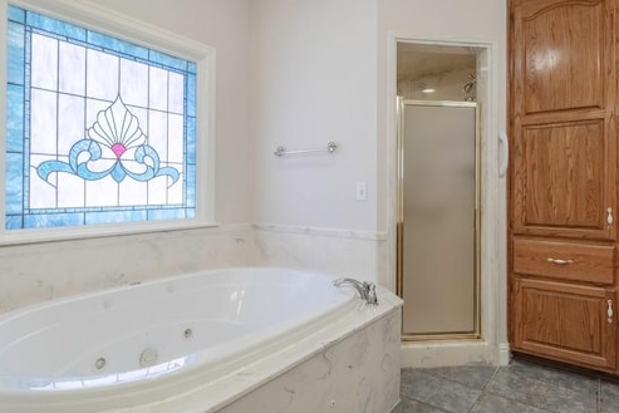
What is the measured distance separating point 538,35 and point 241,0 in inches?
78.3

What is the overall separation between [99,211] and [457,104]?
226 cm

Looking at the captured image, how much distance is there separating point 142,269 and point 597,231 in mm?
2586

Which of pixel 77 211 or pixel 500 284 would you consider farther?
pixel 500 284

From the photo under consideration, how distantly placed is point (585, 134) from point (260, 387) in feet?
7.17

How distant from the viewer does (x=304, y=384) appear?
1327mm

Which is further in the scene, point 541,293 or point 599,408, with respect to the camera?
point 541,293

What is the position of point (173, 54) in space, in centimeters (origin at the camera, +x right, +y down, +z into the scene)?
(-87, -98, 233)

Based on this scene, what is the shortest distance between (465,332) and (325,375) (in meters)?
1.43

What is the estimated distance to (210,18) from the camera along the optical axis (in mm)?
2465

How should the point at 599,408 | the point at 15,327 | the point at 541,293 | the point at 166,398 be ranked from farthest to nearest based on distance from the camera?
the point at 541,293 > the point at 599,408 > the point at 15,327 > the point at 166,398

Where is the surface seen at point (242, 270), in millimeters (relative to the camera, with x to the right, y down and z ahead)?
(-422, 400, 2380)

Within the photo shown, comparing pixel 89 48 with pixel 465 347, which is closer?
pixel 89 48

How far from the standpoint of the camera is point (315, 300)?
211 centimetres

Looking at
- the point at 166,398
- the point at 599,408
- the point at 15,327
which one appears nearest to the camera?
the point at 166,398

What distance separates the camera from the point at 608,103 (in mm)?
2032

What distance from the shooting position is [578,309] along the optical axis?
2.20m

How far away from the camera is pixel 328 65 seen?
7.83ft

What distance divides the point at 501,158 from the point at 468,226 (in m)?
0.47

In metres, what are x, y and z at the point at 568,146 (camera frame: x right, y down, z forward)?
(1.50, -0.35, 2.16)

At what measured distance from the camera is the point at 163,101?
2.34 meters

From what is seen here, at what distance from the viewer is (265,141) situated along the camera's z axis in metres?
2.72

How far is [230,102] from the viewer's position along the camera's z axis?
2.64 m
